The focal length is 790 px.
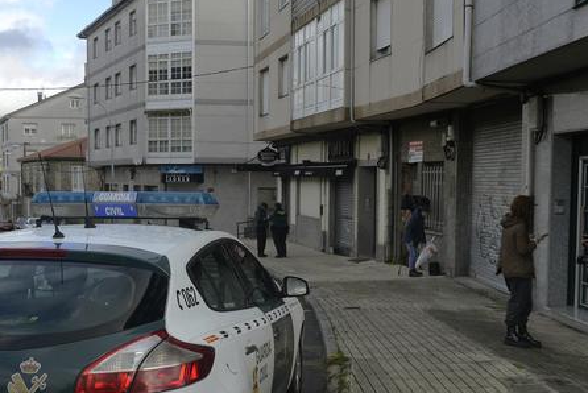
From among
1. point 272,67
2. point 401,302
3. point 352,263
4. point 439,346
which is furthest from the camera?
point 272,67

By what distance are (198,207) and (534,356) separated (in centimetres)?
516

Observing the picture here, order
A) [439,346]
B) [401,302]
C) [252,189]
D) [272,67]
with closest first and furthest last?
1. [439,346]
2. [401,302]
3. [272,67]
4. [252,189]

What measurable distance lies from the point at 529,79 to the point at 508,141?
8.60 feet

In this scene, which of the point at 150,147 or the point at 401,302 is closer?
the point at 401,302

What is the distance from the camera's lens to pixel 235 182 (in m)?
43.5

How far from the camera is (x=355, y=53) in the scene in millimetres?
19600

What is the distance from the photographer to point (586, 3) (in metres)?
8.56

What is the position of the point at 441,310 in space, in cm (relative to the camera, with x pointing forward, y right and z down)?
(1209, 224, 174)

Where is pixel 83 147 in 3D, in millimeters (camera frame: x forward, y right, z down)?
(63711, -17002, -3993)

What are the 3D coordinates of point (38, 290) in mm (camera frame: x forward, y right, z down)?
(3562, -1165, 430)

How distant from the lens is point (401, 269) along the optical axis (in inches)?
715

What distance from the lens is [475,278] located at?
15.8 m

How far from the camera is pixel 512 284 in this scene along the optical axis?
9.19m

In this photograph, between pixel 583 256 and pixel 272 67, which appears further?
pixel 272 67

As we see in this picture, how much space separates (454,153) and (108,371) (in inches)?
537

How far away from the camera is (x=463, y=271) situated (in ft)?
53.4

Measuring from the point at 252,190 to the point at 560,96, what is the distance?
108 feet

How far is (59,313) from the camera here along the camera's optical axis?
11.4 feet

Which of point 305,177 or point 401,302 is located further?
point 305,177

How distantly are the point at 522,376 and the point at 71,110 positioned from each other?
74166mm

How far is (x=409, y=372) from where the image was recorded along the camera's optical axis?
25.5 ft

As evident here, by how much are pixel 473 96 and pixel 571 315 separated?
15.1ft
